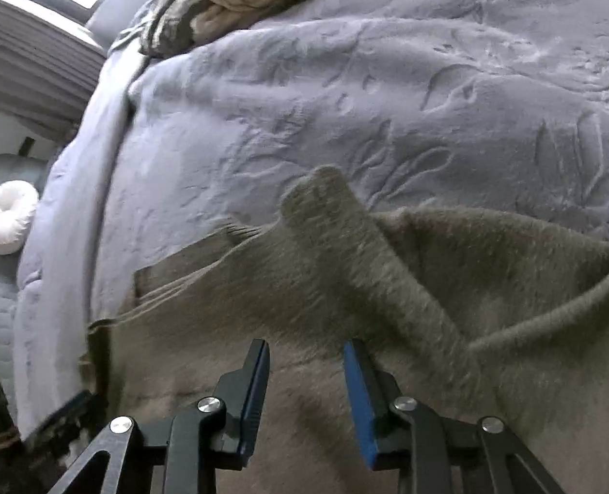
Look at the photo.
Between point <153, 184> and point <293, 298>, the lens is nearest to point <293, 298>.
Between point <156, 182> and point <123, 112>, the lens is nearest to point <156, 182>.
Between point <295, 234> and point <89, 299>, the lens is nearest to point <295, 234>.
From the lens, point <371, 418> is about 0.071 metres away.
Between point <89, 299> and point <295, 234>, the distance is 0.338 metres.
